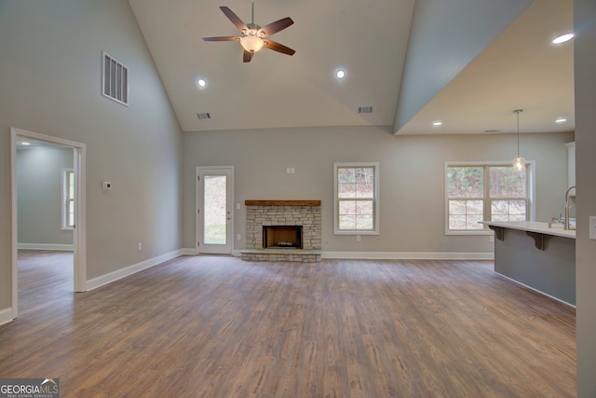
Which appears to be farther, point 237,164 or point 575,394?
point 237,164

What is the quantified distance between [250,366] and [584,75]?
277 centimetres

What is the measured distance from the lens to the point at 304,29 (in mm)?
4863

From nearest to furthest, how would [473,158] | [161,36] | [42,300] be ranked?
[42,300], [161,36], [473,158]

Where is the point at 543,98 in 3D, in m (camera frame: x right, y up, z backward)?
(3.37, 1.38, -3.79)

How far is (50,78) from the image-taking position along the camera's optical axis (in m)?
3.40

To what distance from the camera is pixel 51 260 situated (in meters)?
5.83

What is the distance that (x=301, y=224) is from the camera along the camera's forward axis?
6.22 m

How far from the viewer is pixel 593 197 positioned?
55.3 inches

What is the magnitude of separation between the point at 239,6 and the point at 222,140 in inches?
109

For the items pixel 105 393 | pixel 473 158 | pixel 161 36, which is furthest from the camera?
pixel 473 158

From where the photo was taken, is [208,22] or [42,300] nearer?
[42,300]

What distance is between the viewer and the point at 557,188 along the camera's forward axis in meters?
5.86

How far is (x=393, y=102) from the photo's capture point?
568 cm

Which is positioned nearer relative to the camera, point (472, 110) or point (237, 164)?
point (472, 110)

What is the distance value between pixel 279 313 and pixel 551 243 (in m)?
3.71

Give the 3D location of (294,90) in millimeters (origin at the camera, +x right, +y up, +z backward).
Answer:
(-67, 2219, -5668)

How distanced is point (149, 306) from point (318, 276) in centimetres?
256

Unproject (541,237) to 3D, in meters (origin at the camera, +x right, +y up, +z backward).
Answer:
(3.37, -0.53, -3.82)

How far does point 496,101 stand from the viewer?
390 centimetres

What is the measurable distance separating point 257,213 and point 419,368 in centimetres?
468

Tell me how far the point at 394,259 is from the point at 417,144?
8.45 ft

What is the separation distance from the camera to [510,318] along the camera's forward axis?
9.93ft
